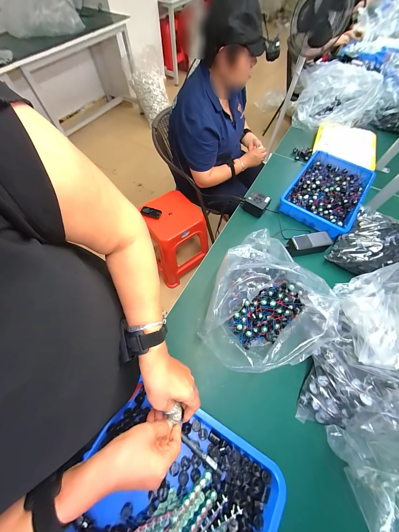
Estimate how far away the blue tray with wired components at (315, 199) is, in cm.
76.6
